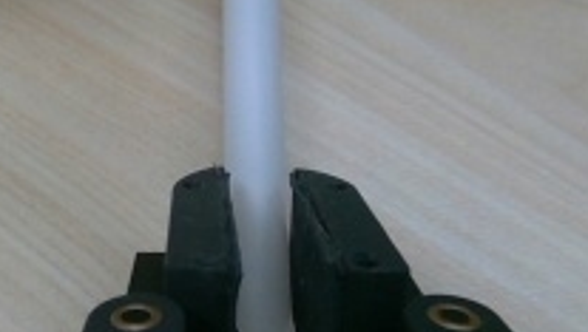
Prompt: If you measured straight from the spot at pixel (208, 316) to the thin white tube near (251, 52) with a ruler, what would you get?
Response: about 58 millimetres

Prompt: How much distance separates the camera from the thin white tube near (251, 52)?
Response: about 116 millimetres

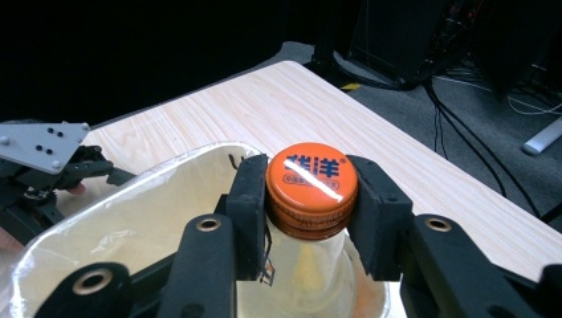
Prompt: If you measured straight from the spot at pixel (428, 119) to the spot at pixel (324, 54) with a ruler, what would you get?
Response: about 642 millimetres

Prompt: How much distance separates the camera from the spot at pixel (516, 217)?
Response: about 356 millimetres

